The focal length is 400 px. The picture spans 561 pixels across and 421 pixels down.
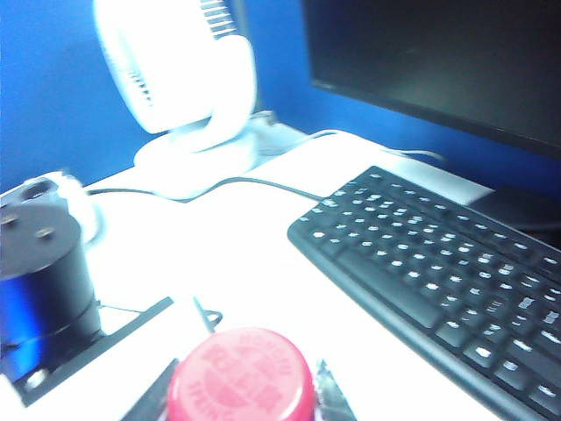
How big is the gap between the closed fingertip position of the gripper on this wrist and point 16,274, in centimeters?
13.6

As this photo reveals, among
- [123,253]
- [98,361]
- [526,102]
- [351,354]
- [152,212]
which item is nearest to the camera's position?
[98,361]

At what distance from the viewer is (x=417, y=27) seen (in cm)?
32.0

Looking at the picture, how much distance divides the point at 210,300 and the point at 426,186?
0.300m

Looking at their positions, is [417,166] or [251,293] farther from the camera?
[417,166]

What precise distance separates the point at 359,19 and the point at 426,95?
92 mm

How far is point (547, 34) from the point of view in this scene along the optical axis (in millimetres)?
249

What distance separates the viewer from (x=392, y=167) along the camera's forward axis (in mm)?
550

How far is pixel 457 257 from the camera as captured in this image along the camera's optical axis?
0.361 m

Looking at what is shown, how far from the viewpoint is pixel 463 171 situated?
52.3 cm

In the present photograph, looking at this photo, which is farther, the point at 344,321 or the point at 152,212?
the point at 152,212

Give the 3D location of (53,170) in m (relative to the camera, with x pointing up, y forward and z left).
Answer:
(0.066, 0.680, 0.393)

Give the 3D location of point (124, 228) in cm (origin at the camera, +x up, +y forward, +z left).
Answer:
(-2.9, 60.9, 24.5)

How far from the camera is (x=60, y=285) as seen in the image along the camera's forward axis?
19.0cm

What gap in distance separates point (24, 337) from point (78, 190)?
47.0 cm

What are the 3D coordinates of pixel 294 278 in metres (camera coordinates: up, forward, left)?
(-0.071, 0.408, -0.009)

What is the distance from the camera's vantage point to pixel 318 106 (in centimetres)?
71.4

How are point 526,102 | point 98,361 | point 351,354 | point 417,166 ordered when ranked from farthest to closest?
point 417,166, point 351,354, point 526,102, point 98,361

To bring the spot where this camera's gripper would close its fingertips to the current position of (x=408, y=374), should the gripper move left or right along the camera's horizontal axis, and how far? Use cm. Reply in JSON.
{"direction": "right", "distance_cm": 10.4}

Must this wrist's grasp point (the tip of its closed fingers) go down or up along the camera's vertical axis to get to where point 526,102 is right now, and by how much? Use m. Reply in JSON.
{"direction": "up", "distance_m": 0.113}

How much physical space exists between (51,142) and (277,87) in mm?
416

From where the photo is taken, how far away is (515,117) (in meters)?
0.295

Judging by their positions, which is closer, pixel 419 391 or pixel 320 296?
pixel 419 391

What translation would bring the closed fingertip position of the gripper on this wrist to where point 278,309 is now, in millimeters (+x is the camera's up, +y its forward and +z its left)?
(-58, 284, -2)

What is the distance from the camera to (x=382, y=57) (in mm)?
364

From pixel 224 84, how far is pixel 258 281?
300 mm

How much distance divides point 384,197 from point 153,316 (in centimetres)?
33.0
